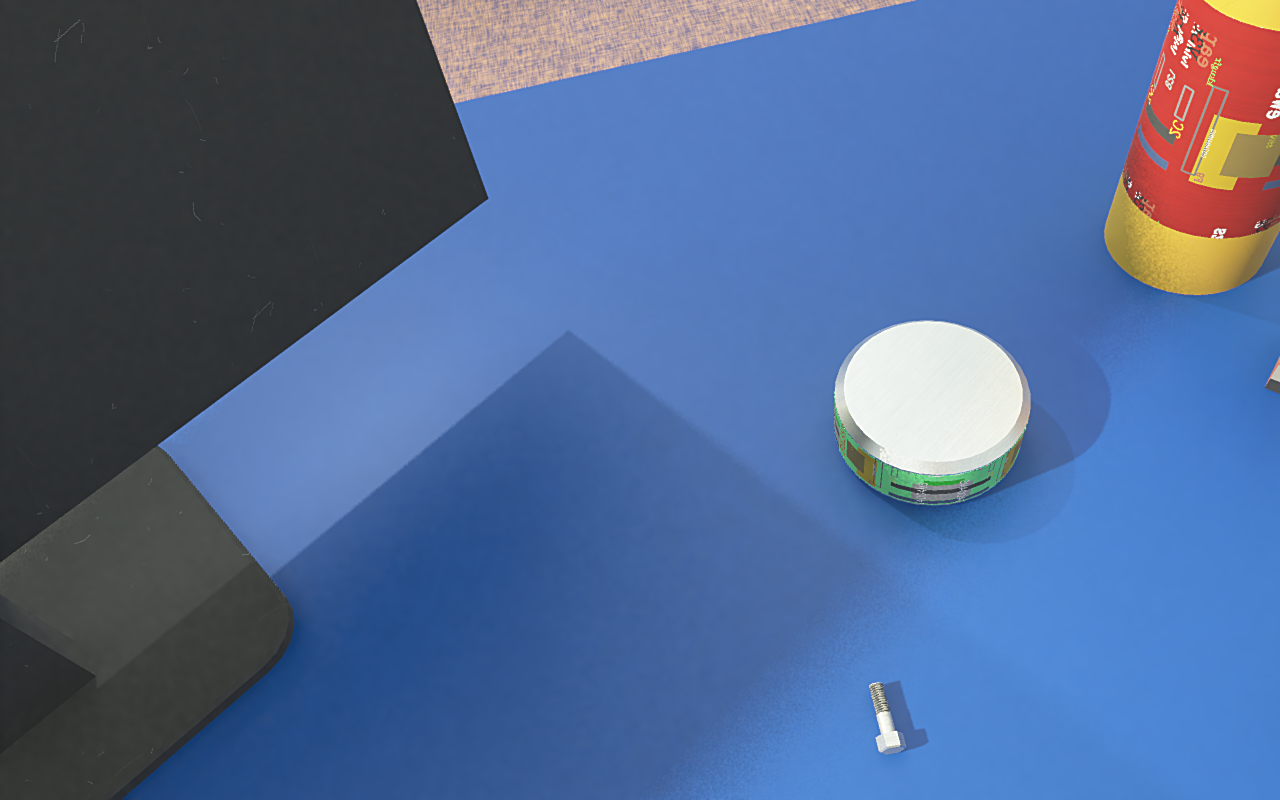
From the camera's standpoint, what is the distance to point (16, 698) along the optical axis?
0.427 meters

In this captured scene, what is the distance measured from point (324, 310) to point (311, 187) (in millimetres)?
64

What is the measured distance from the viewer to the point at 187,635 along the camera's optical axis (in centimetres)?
45.8

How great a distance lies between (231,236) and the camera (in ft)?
1.349

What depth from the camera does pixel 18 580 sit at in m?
0.489

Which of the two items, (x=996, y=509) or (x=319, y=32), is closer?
(x=319, y=32)

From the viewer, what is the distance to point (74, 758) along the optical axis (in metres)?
0.431

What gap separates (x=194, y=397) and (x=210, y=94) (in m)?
0.137

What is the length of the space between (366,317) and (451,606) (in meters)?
0.194

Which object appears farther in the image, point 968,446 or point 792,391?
point 792,391

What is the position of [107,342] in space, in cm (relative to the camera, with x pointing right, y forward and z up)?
(-21.2, 39.8, 2.3)

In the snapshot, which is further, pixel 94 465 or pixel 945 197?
pixel 945 197

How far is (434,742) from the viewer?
0.423m

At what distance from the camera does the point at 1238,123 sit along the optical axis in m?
0.416

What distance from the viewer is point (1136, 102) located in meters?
0.581

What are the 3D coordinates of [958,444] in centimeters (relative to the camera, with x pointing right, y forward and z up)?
(13.6, 42.8, -1.9)

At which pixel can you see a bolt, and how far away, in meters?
[885, 722], 0.393 meters

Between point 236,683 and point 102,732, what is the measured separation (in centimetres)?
6.0
